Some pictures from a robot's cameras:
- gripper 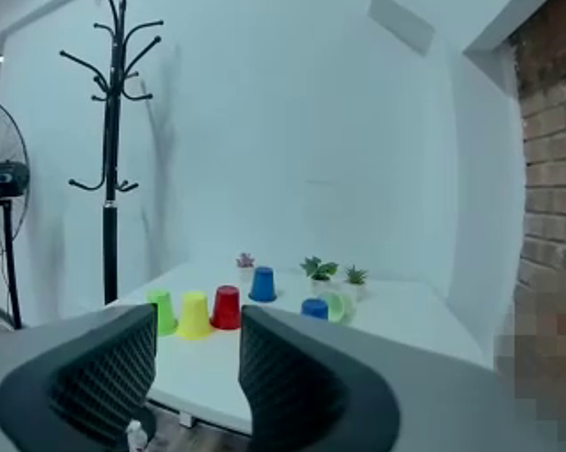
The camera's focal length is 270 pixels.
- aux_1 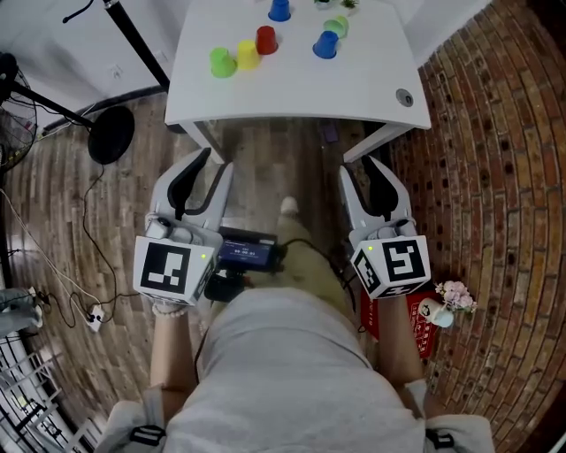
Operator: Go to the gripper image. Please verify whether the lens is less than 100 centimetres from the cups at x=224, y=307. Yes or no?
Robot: Yes
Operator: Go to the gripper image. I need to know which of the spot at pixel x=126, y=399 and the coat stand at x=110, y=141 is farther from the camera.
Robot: The coat stand at x=110, y=141 is further away.
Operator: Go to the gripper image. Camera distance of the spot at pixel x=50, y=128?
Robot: Around 96.9 centimetres.
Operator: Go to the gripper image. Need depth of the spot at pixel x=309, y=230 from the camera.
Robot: It's about 89.6 centimetres away.
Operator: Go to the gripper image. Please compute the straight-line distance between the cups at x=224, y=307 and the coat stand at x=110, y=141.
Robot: My estimate is 62.8 centimetres.
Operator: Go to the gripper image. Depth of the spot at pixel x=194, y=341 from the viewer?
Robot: Close to 49.0 centimetres.
